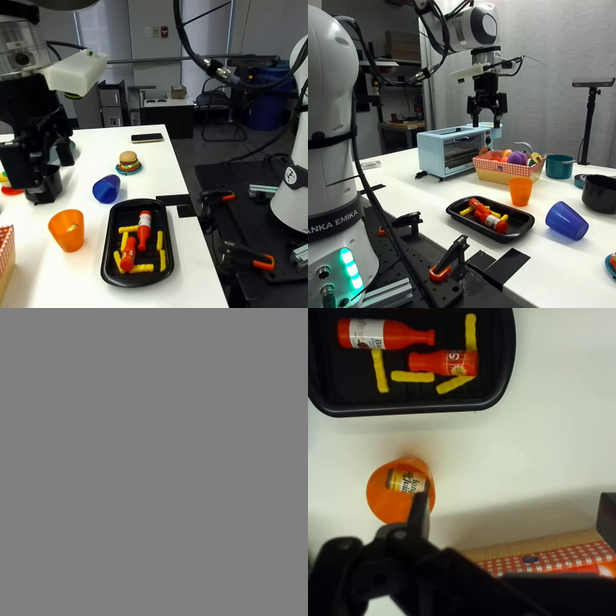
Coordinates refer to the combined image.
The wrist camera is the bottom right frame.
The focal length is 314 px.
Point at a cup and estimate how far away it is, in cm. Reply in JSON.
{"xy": [385, 500], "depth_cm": 37.0}
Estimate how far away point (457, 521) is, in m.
0.444
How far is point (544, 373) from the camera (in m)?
0.386
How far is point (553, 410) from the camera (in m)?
0.398
